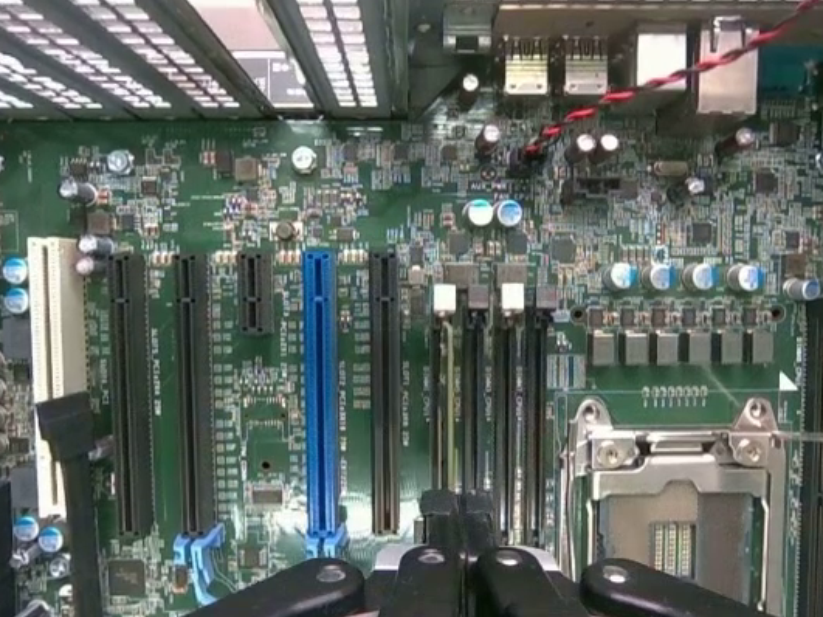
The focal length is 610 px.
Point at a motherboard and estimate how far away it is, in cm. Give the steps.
Pixel: (316, 321)
Endpoints: (0, 395), (812, 362)
Size in the image = sqrt((812 - 0)**2 + (395 - 362)**2) = 813 px
Real size ~ 26.8 cm
Distance = focal length * real size / size in the image = 610 * 26.8 / 813 = 20.1 cm
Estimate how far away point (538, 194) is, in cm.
19.7
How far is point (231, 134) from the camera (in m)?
0.194
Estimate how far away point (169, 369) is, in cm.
19.8
